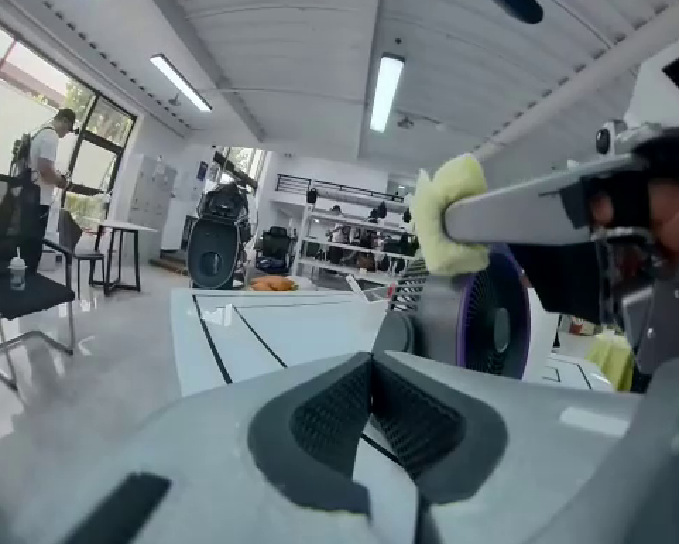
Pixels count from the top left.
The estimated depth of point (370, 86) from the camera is 6 ft.
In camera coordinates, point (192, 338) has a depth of 1 ft.
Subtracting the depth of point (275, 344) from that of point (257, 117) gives 9 ft.
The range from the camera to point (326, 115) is 9 ft.
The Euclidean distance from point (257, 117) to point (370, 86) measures 7 ft.
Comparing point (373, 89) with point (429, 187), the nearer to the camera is point (429, 187).
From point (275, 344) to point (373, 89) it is 9 ft.
